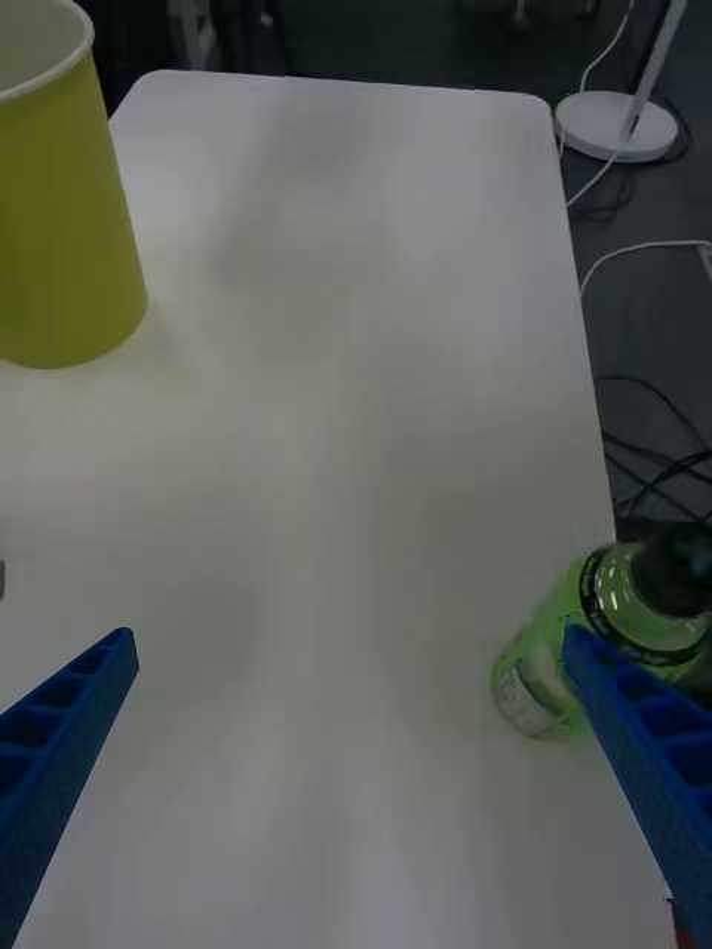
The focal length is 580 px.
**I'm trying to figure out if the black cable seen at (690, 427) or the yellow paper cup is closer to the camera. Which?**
yellow paper cup

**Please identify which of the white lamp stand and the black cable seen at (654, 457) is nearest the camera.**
black cable

